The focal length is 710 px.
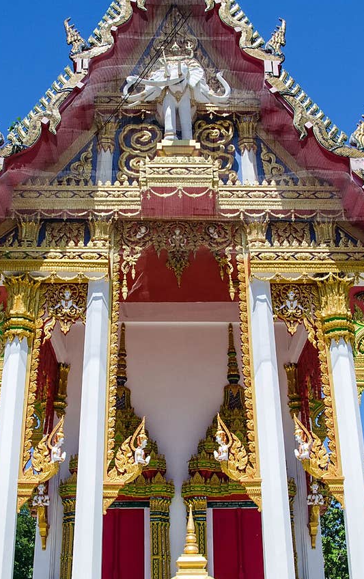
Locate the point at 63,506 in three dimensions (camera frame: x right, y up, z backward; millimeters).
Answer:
(-1649, -3020, -9808)

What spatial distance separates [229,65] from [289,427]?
16.8ft

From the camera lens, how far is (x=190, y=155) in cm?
831

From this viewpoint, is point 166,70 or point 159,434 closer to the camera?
point 166,70

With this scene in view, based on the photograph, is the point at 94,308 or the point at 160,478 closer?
the point at 94,308

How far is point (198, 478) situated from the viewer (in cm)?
974

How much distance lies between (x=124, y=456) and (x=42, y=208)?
9.71ft

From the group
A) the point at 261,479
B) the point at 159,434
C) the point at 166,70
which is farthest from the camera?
the point at 159,434

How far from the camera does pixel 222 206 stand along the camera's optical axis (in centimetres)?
814

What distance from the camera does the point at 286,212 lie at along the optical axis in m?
8.18

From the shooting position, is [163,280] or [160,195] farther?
[163,280]

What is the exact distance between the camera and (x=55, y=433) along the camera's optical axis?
23.7 feet

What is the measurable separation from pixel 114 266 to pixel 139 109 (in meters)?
2.10

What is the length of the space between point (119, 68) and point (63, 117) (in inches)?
43.6

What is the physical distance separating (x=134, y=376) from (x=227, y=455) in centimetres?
358

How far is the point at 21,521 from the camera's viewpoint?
33.4 m

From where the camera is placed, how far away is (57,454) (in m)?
7.14

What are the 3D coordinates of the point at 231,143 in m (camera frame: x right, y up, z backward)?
(0.61, 1.77, -8.62)

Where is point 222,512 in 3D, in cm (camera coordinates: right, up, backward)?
(56, -309, -980)

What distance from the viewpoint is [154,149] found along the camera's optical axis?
8504 millimetres

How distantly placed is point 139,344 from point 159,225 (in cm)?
303

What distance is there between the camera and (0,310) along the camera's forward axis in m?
7.87

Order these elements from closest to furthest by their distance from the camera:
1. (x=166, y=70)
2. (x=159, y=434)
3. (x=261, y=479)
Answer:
(x=261, y=479), (x=166, y=70), (x=159, y=434)
